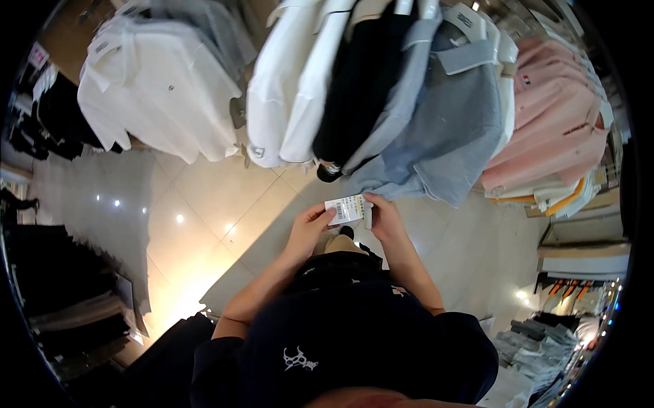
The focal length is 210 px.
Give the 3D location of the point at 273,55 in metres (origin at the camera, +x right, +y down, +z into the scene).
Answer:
(-0.058, -0.184, 0.235)

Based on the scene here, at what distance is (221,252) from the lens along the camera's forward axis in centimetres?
126.4

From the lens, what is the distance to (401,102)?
0.905ft

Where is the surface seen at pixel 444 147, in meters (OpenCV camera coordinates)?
(0.282, -0.098, 0.393)

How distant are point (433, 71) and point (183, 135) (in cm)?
79.4

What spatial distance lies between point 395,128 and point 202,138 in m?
0.676

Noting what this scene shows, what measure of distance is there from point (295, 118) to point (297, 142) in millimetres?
76

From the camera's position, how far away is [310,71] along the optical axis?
0.853 feet

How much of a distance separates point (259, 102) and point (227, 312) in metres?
0.387

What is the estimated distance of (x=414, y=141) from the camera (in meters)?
0.482

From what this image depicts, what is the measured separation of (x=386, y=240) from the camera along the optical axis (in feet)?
1.222

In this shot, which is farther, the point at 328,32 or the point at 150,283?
the point at 150,283

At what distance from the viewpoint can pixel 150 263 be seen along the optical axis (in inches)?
46.54

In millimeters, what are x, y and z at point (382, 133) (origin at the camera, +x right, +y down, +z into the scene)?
(112, -99, 334)

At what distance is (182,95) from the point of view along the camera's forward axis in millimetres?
454

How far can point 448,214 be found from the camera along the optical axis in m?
1.370

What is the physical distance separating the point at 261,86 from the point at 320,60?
0.297 ft

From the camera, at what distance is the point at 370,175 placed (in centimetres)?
43.4

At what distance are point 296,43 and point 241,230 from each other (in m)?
1.229
